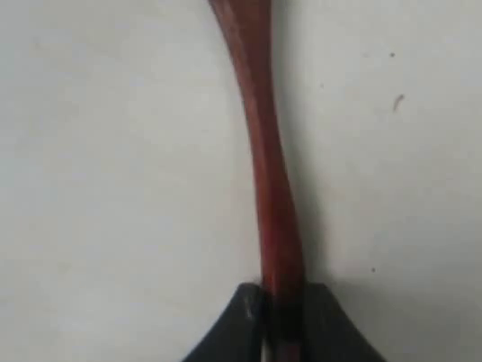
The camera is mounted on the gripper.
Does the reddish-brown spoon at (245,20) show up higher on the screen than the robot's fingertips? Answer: yes
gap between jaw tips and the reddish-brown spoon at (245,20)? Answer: 7.4 centimeters
